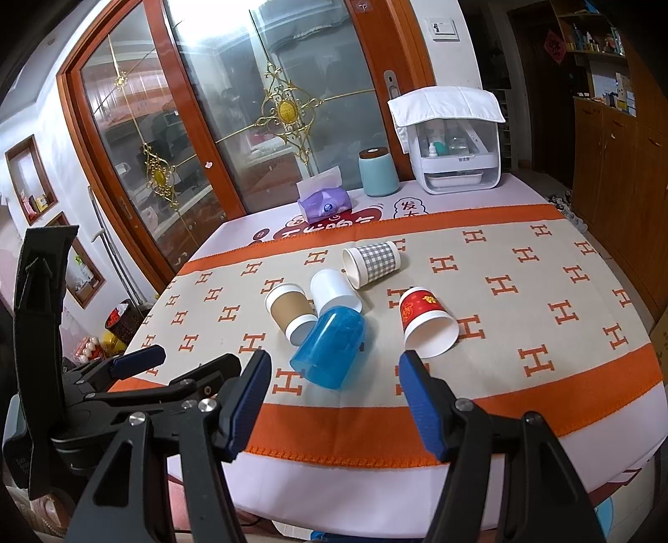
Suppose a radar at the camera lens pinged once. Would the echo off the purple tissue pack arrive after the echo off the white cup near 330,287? yes
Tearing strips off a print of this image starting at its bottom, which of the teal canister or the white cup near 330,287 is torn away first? the white cup
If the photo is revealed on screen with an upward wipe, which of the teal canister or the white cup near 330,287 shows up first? the white cup
